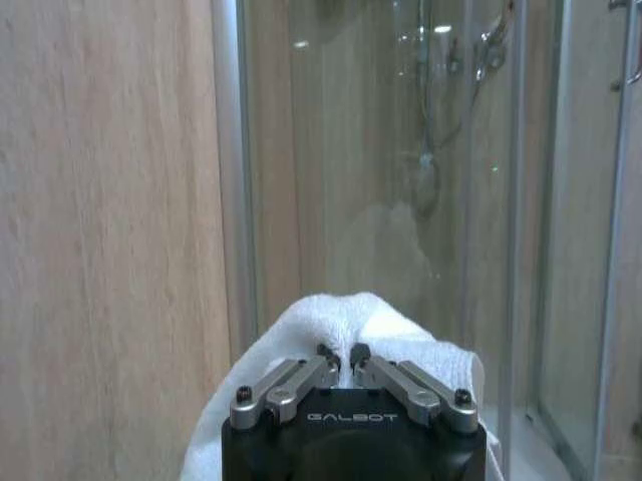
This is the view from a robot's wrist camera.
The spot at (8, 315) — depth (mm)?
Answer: 241 millimeters
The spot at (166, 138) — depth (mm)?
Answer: 398 millimeters
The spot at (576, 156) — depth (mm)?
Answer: 1010 millimeters
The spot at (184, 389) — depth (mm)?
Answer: 439 millimeters
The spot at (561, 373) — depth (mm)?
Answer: 1052 millimeters
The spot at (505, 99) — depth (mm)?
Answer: 480 millimeters
